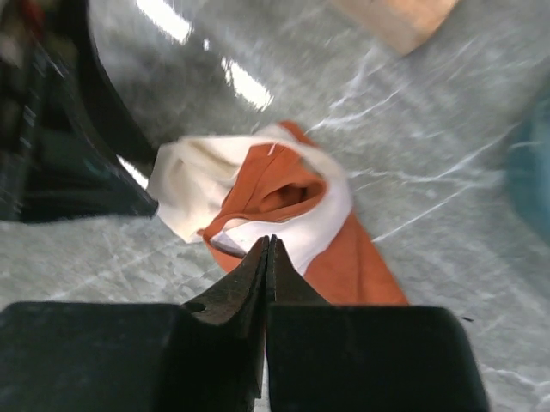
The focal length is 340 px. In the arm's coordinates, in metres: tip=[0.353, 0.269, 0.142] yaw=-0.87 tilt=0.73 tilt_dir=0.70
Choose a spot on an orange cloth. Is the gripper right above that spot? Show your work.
Orange cloth: at (276, 189)
Going straight down, the gripper lands at: (273, 225)
Offset right in the picture ≈ 0.001 m
Offset up in the picture ≈ 0.020 m
Picture right, in the arm's axes = (cos(yaw), sin(yaw)) = (cos(-0.87), sin(-0.87)) = (0.645, -0.764)
Picture up, in the arm's axes = (-sin(yaw), cos(yaw)) = (0.764, 0.645)
Move = offset right · picture right + offset up · picture up = 0.001 · (0.645, -0.764) + 0.020 · (0.764, 0.645) = (0.016, 0.012) m
Target = tip + move = (0.353, 0.269) + (0.016, 0.012) = (0.369, 0.281) m
Distance to move = √(0.016² + 0.012²) = 0.02000 m
Lined up (within 0.02 m)? 0.02000 ≥ 0.02, so no
